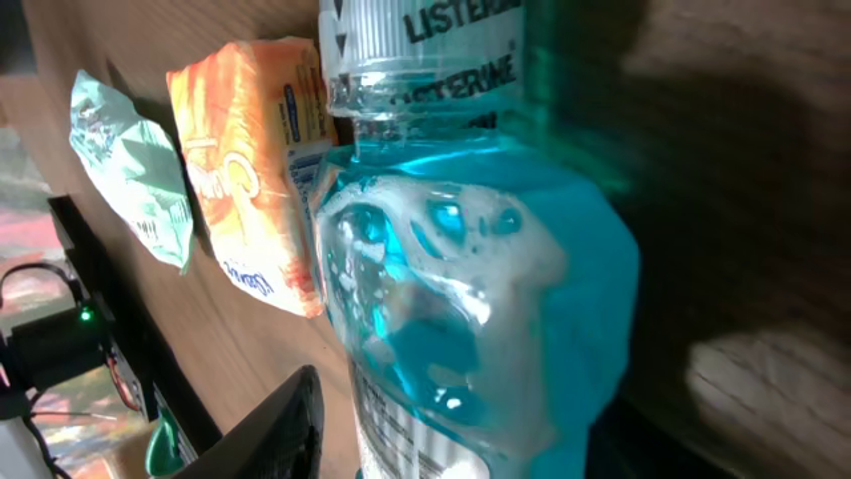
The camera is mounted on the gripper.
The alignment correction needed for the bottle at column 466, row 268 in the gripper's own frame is 0.006 meters right and 0.043 meters up.
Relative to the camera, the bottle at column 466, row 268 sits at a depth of 0.058 meters.
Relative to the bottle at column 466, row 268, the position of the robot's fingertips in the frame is lower.
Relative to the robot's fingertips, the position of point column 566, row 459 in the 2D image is lower.
